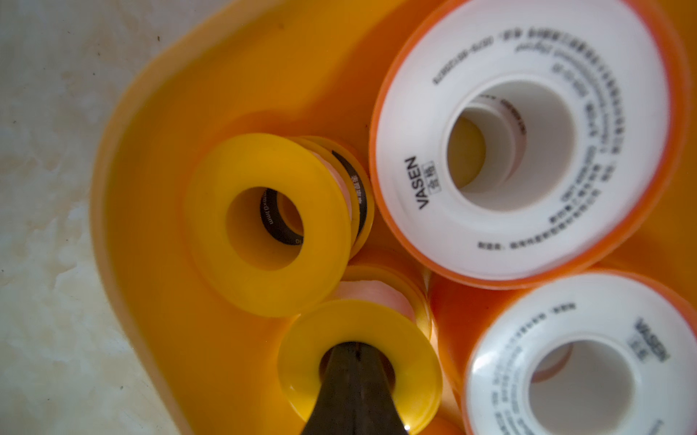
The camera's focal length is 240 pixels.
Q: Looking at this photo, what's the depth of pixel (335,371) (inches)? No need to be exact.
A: 3
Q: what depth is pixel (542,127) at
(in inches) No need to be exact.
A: 3
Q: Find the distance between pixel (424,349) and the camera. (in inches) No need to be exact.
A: 3
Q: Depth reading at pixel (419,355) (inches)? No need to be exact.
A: 3
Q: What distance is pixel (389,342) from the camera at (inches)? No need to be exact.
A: 3
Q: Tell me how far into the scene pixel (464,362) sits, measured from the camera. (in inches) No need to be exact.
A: 3
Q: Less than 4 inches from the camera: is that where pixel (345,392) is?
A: Yes
